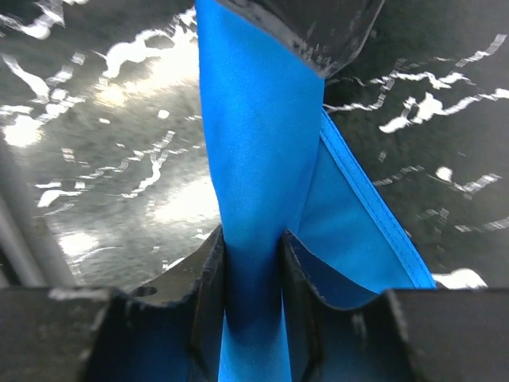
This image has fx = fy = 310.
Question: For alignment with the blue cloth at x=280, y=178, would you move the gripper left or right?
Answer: Right

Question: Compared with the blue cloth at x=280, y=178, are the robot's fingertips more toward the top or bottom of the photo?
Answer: Bottom

